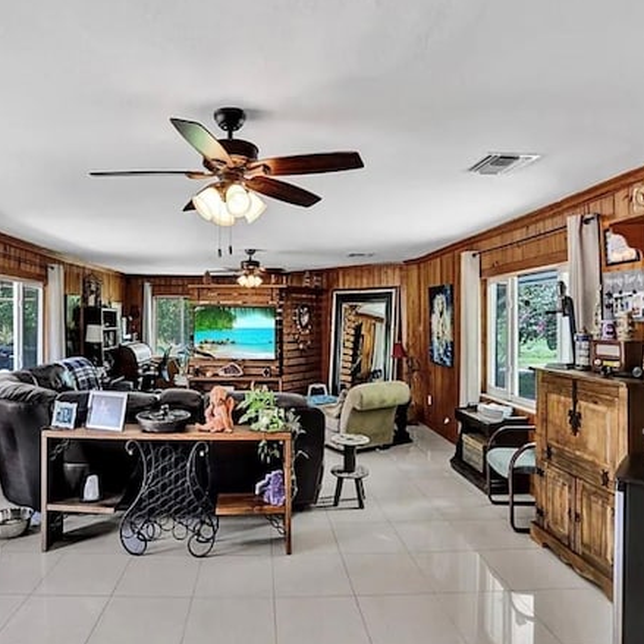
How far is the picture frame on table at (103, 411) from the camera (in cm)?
343.4
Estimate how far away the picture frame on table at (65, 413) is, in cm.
341.6
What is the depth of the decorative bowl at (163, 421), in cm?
343.0
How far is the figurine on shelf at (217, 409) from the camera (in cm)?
344.1
